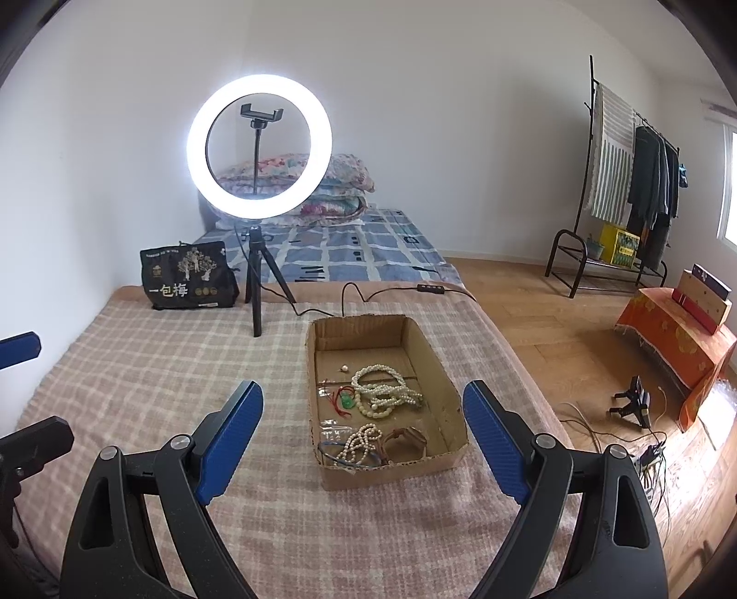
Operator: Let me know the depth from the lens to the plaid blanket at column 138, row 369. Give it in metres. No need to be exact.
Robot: 0.4
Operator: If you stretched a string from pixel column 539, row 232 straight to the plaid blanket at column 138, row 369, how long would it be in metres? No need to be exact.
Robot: 2.3
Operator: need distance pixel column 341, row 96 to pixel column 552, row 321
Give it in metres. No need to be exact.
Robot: 1.7
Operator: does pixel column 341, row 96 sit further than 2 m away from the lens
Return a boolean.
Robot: false
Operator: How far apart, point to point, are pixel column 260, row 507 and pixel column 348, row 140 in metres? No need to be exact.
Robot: 1.7
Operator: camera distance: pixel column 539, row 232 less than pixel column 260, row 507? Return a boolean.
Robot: false
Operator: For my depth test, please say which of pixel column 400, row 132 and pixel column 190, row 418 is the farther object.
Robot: pixel column 400, row 132
